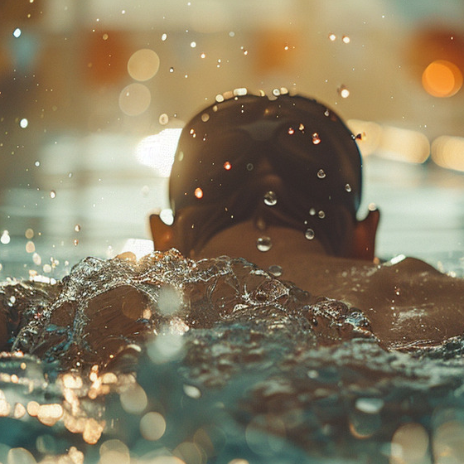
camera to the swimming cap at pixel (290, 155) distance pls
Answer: approximately 116.7 centimetres
